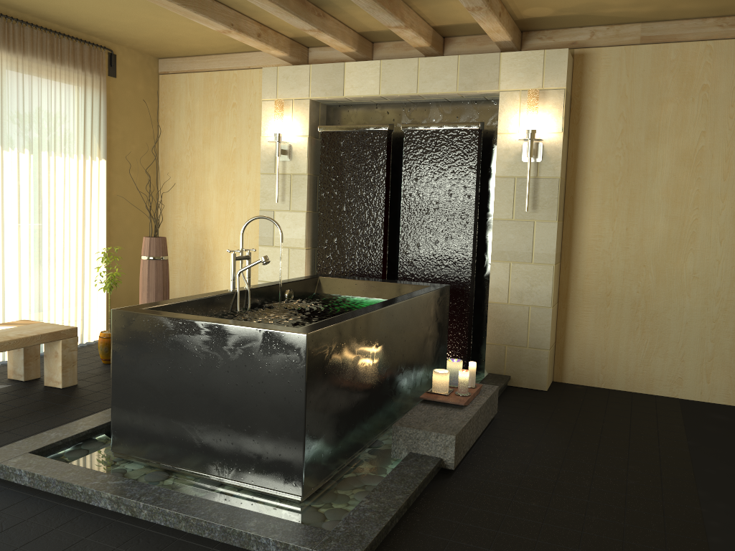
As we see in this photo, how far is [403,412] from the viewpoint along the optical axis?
3822 millimetres

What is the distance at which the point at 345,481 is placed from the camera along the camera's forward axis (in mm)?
2941

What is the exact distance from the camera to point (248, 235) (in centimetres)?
592

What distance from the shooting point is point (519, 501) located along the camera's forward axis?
9.29 ft

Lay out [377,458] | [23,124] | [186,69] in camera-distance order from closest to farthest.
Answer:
1. [377,458]
2. [23,124]
3. [186,69]

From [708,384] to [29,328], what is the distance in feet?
15.3

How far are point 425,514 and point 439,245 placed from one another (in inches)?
99.3

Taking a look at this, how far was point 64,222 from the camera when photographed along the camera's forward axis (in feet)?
17.3

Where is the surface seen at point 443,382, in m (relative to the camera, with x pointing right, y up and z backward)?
(0.43, -0.67, -3.63)

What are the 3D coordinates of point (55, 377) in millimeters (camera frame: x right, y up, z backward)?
(-2088, -750, -4262)

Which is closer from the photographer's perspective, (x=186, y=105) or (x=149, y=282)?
(x=149, y=282)

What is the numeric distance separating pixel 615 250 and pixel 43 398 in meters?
4.04

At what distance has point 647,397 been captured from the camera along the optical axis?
4549 mm

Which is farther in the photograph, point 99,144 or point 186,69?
point 186,69

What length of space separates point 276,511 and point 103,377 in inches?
96.8

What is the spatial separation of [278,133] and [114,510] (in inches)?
131

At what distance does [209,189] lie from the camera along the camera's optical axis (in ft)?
19.9

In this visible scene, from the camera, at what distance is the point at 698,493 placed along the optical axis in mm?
2989

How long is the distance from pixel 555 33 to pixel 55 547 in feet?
14.6

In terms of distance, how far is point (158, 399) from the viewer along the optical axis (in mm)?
2966

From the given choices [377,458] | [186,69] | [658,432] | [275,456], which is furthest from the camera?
[186,69]

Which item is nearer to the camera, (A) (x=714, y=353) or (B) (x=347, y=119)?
(A) (x=714, y=353)

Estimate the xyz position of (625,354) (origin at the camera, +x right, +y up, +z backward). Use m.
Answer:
(1.90, -0.65, -4.69)
